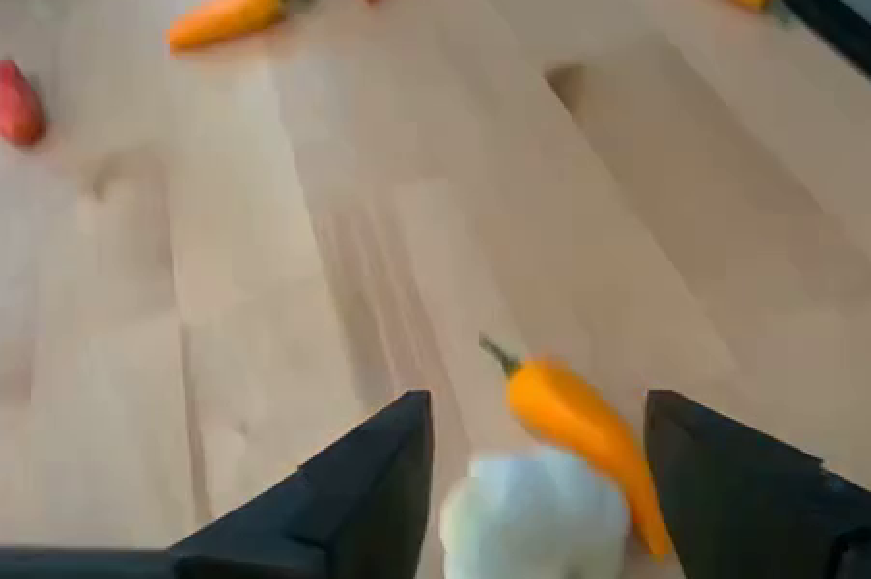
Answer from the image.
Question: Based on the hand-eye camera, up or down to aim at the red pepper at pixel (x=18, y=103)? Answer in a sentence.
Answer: The answer is up.

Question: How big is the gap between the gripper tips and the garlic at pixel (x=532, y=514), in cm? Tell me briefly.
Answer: Close to 1.7 centimetres.

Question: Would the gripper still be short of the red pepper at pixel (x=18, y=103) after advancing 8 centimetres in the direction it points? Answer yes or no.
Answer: yes

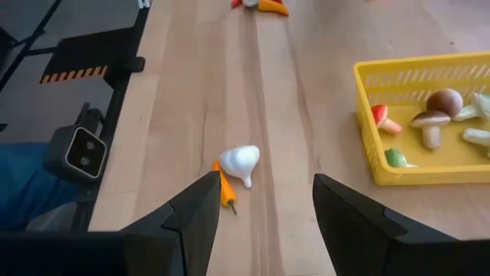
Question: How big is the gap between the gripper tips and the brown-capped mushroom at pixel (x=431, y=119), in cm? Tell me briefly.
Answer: Close to 20.7 centimetres.

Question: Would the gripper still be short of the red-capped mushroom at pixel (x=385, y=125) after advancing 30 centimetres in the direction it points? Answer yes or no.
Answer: no

